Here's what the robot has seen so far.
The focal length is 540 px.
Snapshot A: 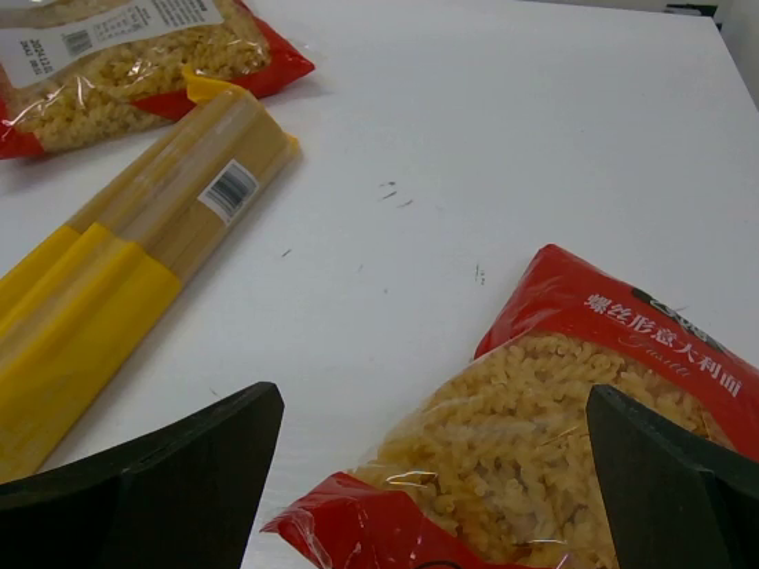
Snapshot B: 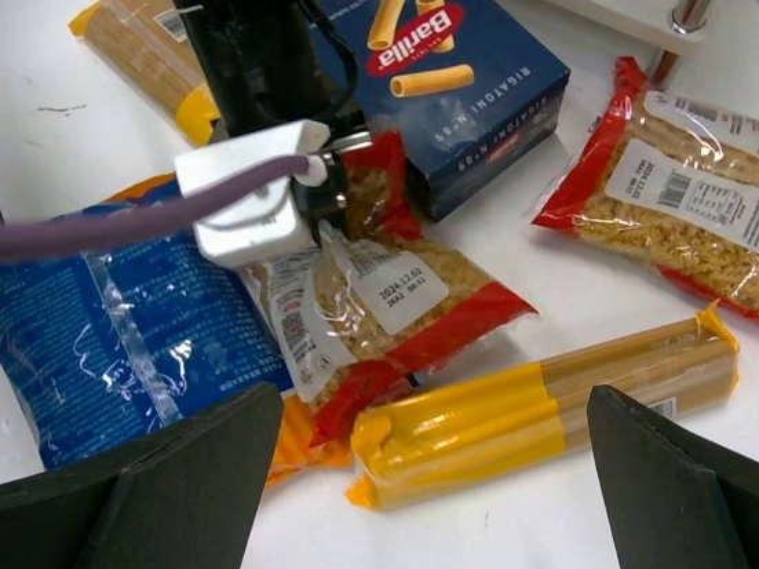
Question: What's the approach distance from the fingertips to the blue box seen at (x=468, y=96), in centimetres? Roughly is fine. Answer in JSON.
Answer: {"value_cm": 29}

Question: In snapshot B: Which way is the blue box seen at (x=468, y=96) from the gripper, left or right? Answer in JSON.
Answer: {"value": "right"}

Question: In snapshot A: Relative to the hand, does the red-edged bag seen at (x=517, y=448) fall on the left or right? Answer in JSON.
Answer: {"value": "right"}

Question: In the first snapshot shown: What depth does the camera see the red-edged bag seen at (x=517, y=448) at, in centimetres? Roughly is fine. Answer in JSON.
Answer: {"value_cm": 21}

